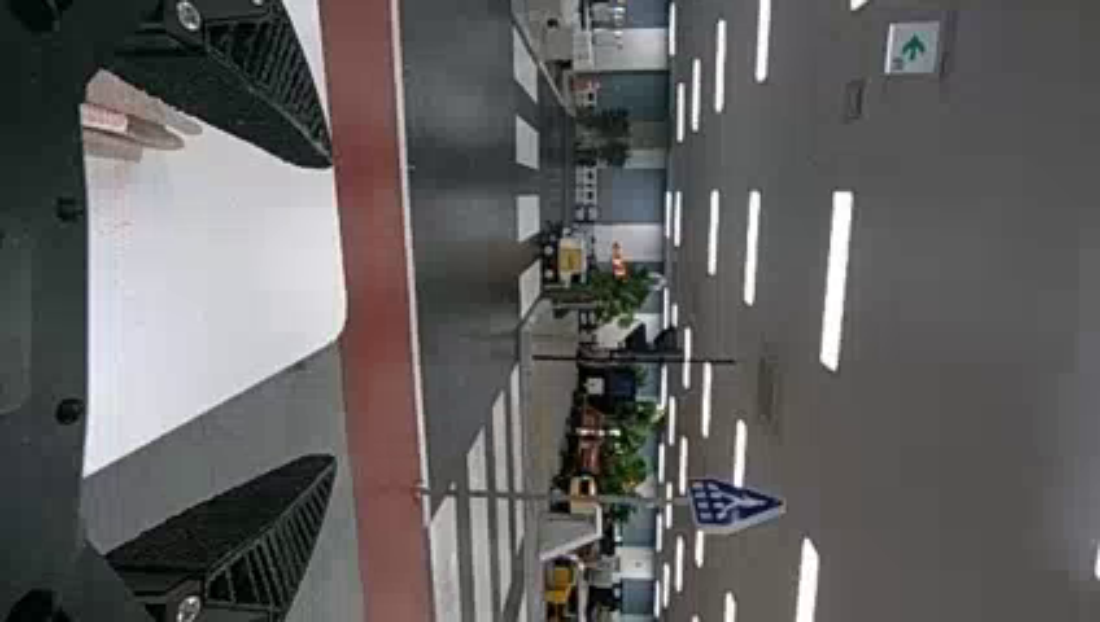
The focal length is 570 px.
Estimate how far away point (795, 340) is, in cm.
495.7
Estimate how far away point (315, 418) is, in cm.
220.1
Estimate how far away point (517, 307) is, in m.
6.710
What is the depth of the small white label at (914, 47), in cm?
253.6
